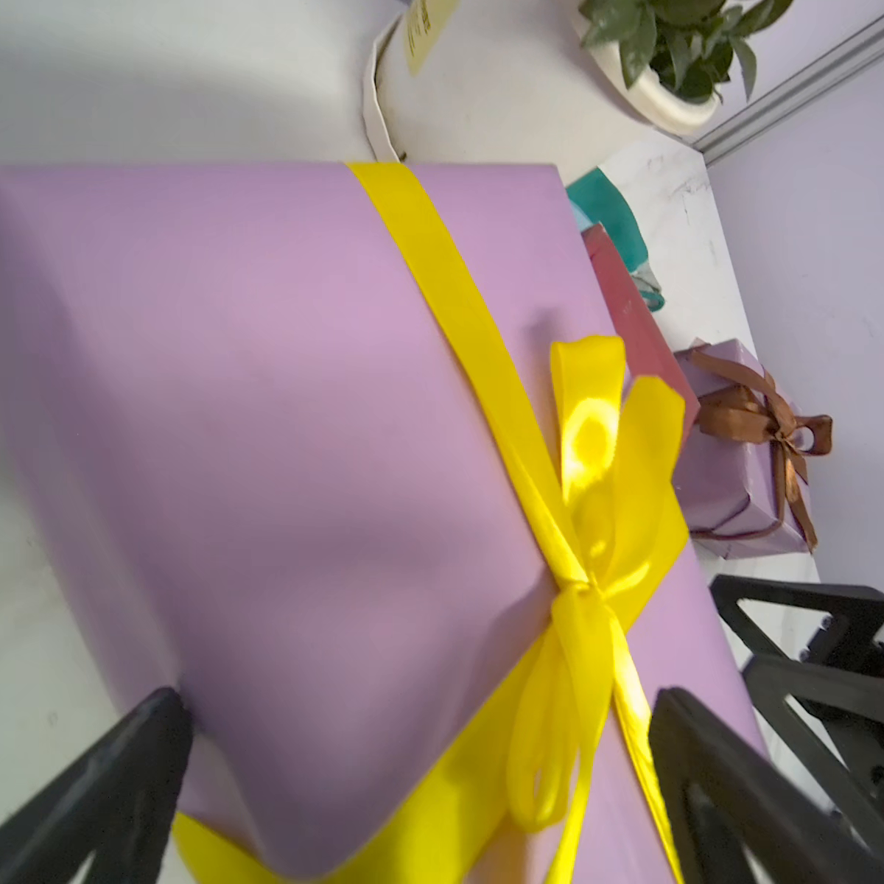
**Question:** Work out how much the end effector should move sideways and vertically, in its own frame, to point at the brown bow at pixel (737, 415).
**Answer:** To center the brown bow at pixel (737, 415) on the tool axis, the gripper moves 22.7 centimeters to the right and 6.4 centimeters down.

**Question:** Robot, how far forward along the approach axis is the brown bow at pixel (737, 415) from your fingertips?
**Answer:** Looks like 26.9 centimeters.

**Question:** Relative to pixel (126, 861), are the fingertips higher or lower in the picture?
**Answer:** The fingertips are higher in the picture.

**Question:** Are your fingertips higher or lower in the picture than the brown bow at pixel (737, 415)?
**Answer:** The fingertips are lower in the picture.

